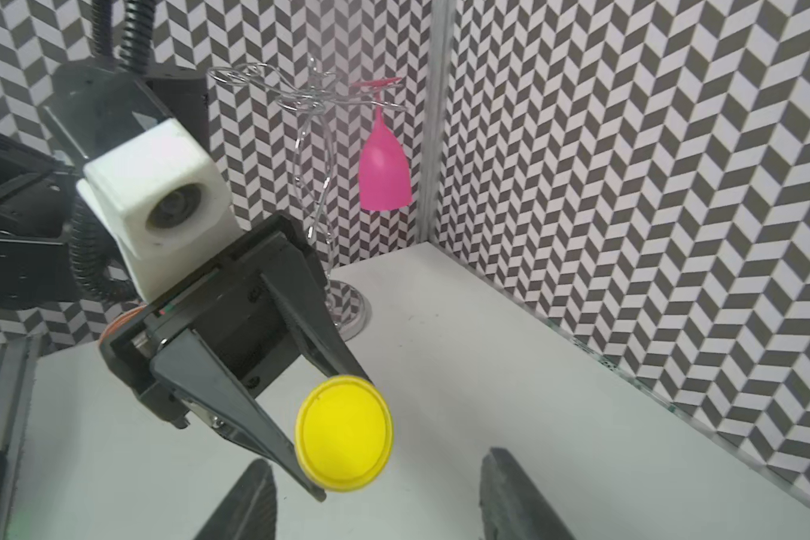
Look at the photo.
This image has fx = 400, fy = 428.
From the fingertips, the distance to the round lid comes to 40 mm.
